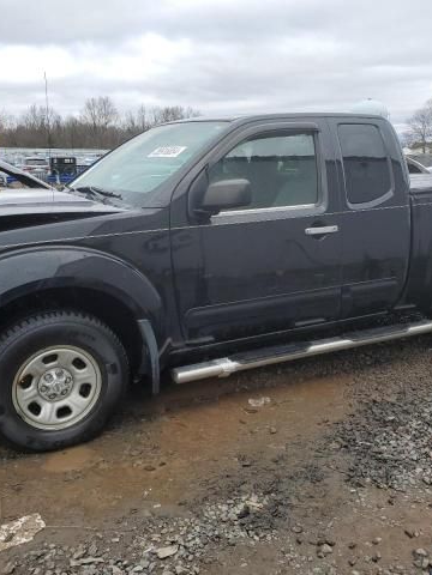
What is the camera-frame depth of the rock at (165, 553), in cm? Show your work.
Opposite edges: (156, 554), (178, 549)
Physical size across the view ≈ 10.1 cm
Size in pixels = √((178 - 156)² + (554 - 549)²) = 23 px
Focal length ≈ 590 px
Depth = focal length × physical size / size in pixels = 590 × 10.1 / 23 = 259.1 cm
